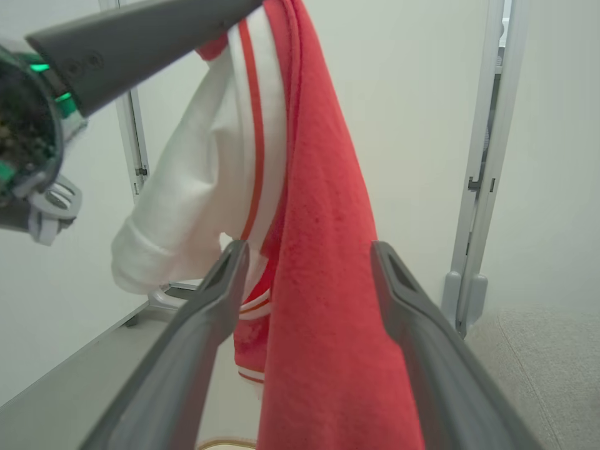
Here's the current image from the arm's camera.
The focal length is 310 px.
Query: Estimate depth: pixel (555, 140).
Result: 27.1 in.
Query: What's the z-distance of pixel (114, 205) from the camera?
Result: 33.1 in.
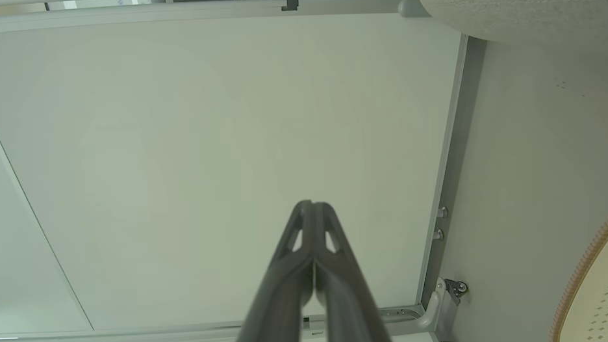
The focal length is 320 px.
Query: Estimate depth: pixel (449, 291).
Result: 35.9 in.
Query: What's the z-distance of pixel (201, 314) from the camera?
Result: 42.4 in.
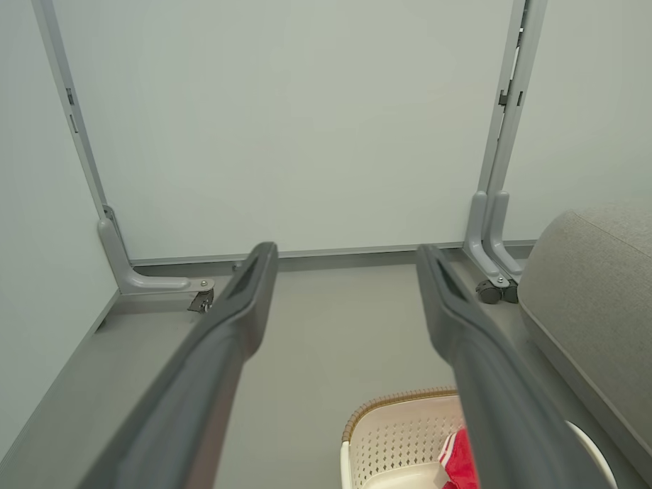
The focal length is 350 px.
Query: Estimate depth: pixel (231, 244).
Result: 36.8 in.
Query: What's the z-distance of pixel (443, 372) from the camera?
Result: 27.6 in.
